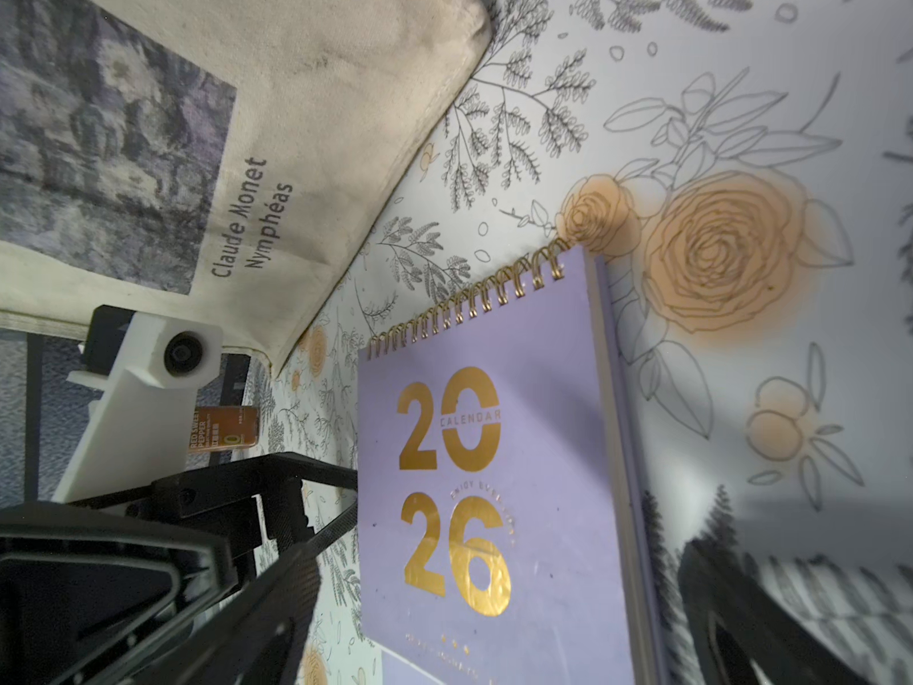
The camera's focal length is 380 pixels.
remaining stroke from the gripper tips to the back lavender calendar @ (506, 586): 1.6 centimeters
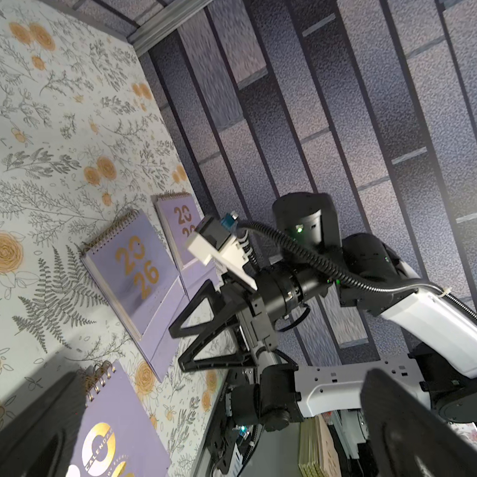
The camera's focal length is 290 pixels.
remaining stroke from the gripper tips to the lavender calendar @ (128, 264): 29.4 centimeters
